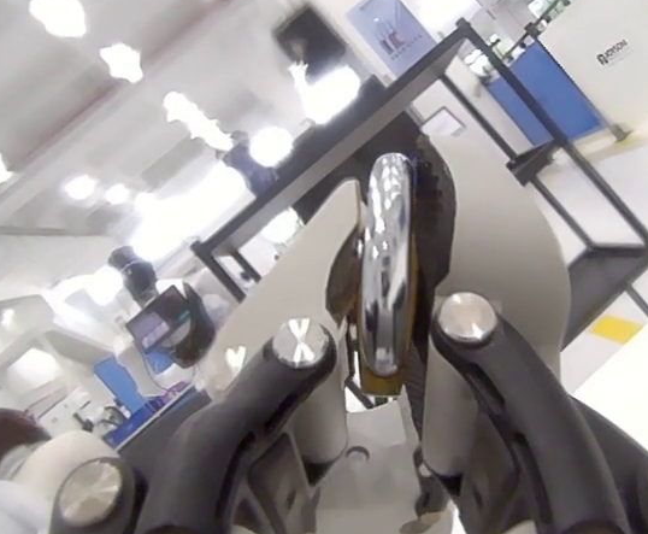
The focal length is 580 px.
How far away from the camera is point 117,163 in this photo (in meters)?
5.962

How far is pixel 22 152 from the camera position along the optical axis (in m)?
5.338

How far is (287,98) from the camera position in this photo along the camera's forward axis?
18.189 feet

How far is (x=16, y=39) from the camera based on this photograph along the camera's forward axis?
4133mm

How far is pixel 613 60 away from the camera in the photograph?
139.20 inches

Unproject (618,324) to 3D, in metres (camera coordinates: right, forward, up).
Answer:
(1.059, 2.011, -0.217)

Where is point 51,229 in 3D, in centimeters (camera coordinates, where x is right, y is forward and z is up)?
(-270.2, 611.4, 38.7)

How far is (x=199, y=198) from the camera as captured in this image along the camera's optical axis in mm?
6053

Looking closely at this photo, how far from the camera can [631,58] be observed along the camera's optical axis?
3360mm

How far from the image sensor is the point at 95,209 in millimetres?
6103

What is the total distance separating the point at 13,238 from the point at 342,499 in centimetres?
631.9

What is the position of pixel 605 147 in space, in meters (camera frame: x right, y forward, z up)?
(2.216, 4.278, 0.928)

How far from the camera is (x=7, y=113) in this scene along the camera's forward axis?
4781 mm
